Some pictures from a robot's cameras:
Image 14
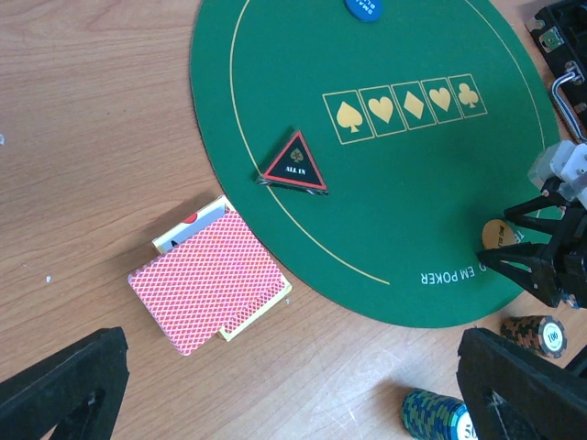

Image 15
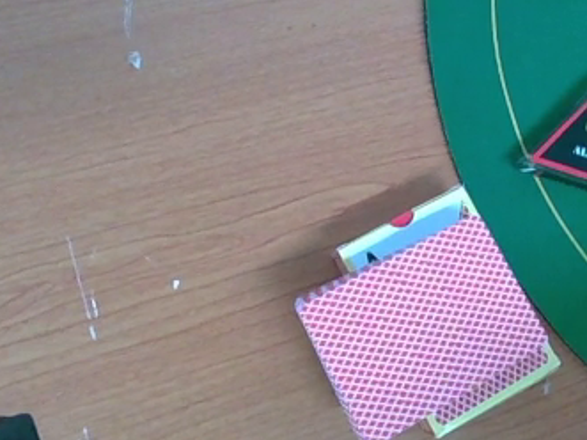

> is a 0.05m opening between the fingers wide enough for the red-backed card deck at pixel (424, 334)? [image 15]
no
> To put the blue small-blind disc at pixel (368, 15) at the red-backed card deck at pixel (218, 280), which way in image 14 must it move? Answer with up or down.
down
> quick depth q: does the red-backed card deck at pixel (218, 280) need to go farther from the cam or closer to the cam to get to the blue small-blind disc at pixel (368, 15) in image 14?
farther
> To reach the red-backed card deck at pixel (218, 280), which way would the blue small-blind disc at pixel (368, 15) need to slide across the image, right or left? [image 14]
left
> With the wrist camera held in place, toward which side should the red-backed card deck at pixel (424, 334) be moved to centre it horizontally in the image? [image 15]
left
